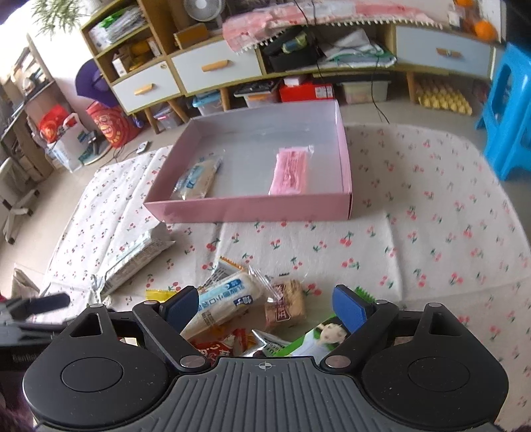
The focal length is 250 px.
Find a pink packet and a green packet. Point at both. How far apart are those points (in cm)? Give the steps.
Pink packet: pixel (292, 161), depth ≈ 29.1 cm
Green packet: pixel (323, 338), depth ≈ 15.5 cm
Difference in the image plane ≈ 15.6 cm
Depth difference = 29.1 - 15.5 = 13.6 cm
Distance = √(difference in the image plane² + depth difference²) = √(15.6² + 13.6²) = 20.7 cm
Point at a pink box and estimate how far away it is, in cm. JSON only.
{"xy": [249, 137], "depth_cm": 38.5}
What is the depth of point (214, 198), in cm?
25.9
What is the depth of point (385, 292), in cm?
20.7
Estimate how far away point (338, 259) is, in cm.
23.8
